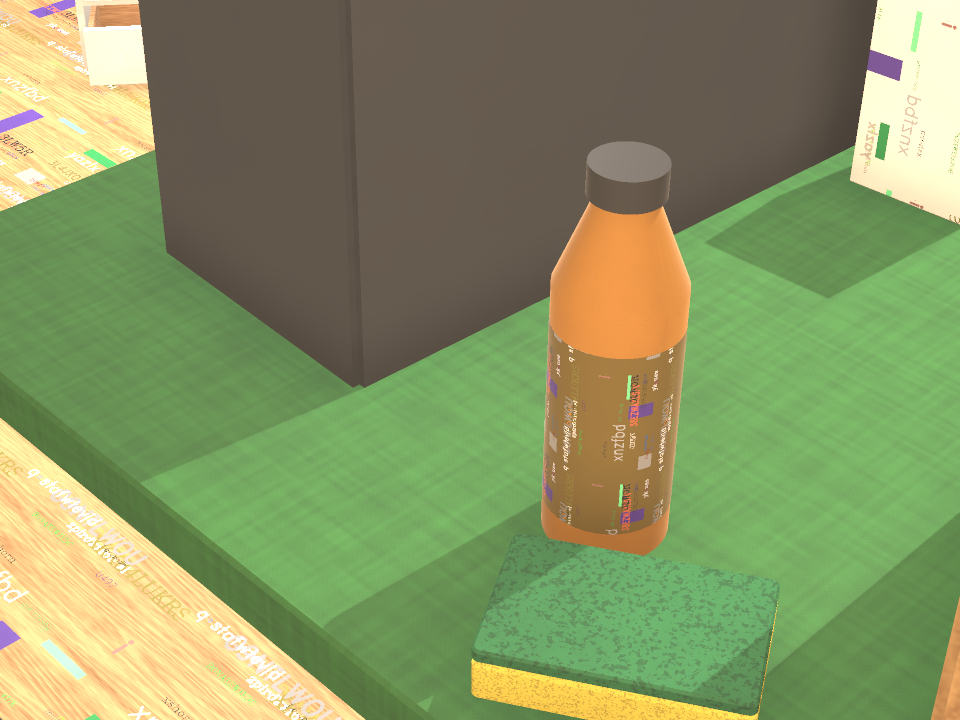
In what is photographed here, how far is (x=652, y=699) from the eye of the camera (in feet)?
1.971

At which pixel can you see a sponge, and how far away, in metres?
(623, 635), 0.616 metres

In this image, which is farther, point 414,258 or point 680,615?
point 414,258

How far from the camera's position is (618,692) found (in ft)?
1.979

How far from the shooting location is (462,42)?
721 millimetres

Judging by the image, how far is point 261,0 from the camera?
0.711m

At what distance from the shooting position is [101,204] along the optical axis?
90.8 centimetres

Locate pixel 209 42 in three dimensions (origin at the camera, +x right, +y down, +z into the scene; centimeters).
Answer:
(-11.9, -14.0, 75.6)

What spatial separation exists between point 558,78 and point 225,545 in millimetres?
257

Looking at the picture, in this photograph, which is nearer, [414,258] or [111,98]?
[414,258]

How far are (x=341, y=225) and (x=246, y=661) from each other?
1.014 meters

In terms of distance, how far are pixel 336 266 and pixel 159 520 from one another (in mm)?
133

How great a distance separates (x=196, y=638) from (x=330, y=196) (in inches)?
41.16

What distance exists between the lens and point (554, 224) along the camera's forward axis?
0.818 meters

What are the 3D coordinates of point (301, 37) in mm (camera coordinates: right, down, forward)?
(-73, -131, 699)

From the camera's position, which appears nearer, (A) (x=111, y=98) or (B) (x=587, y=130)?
(B) (x=587, y=130)

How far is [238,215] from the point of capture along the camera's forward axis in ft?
2.616

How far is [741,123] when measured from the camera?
88.5cm
